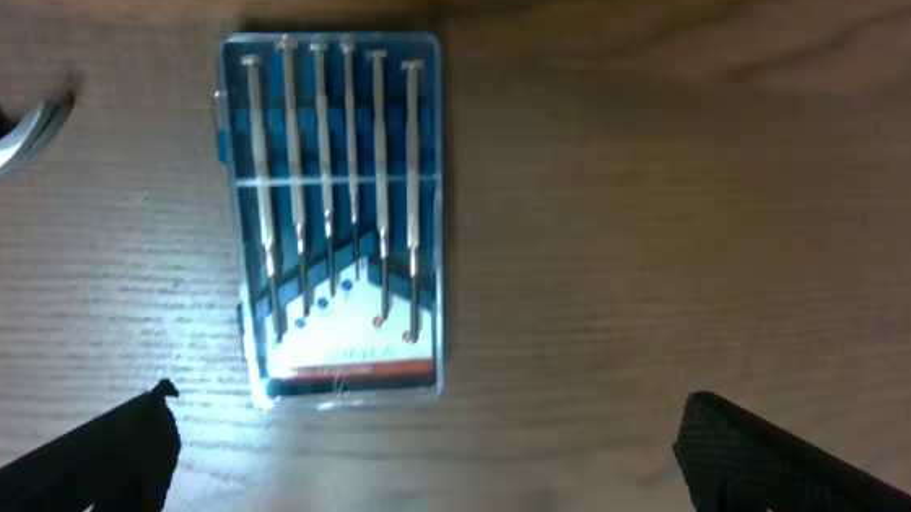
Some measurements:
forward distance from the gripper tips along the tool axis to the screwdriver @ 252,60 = 4.1 in.
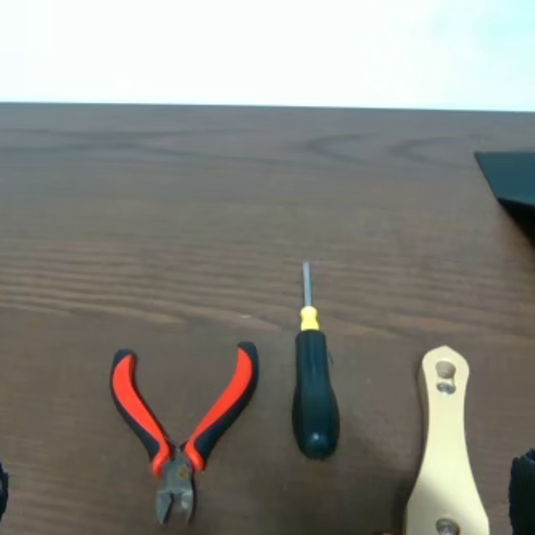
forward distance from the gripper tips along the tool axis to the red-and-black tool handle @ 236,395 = 6.2 in.
